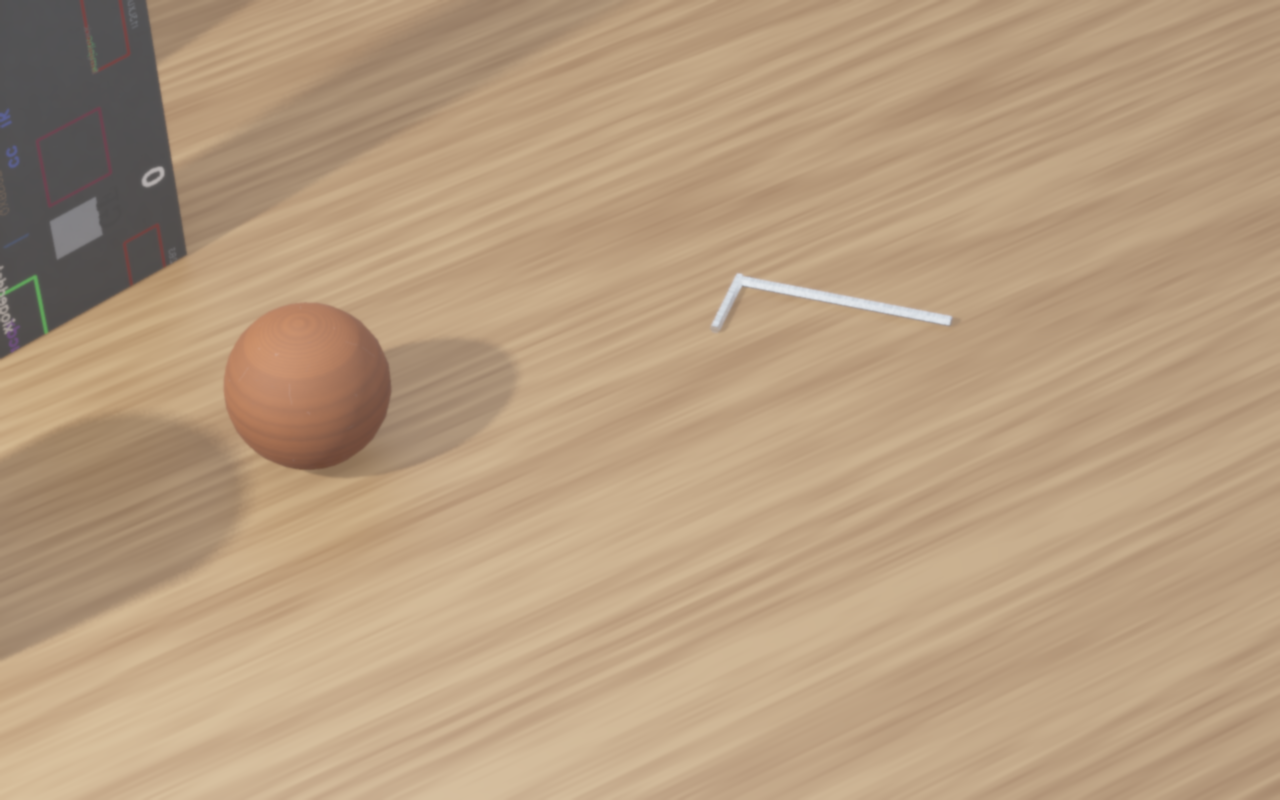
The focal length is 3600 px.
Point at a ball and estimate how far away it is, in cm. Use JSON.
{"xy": [307, 386], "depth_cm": 119.3}
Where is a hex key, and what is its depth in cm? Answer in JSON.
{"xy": [821, 298], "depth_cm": 128.5}
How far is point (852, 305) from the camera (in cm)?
128.2
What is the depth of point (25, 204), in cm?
125.0
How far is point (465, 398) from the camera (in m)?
1.256
